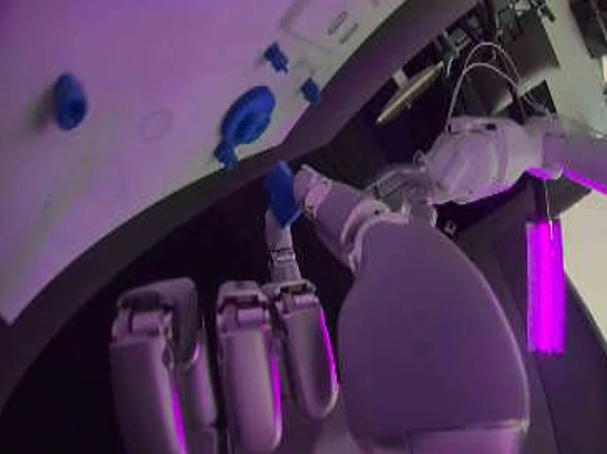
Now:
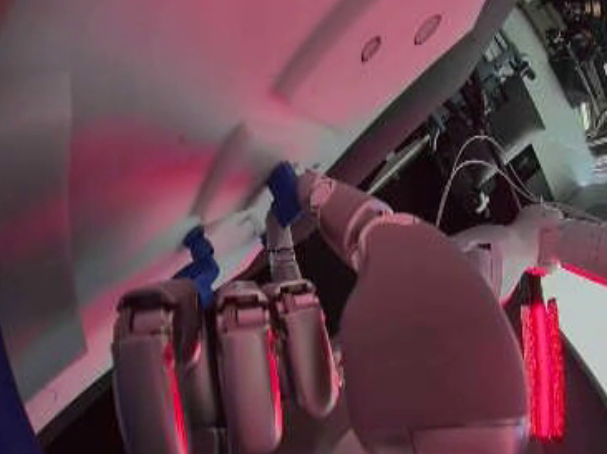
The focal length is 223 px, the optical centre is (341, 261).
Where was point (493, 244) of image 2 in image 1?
[498, 126]
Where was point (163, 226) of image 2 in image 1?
[265, 23]
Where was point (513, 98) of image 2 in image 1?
[528, 33]
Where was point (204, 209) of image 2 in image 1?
[293, 21]
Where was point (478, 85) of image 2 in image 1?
[491, 7]
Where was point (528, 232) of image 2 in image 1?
[532, 133]
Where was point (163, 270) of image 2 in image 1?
[243, 78]
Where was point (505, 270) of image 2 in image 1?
[509, 150]
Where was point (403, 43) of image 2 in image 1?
out of view
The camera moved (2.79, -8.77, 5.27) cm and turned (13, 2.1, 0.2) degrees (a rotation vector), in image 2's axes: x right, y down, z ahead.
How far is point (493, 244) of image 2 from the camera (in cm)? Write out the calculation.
Same point in image 1: (498, 126)
Lens distortion: too large to triangulate
Depth ≈ 26.9 cm
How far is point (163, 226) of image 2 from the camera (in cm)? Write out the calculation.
Same point in image 1: (265, 23)
Lens distortion: too large to triangulate
Depth ≈ 8.6 cm
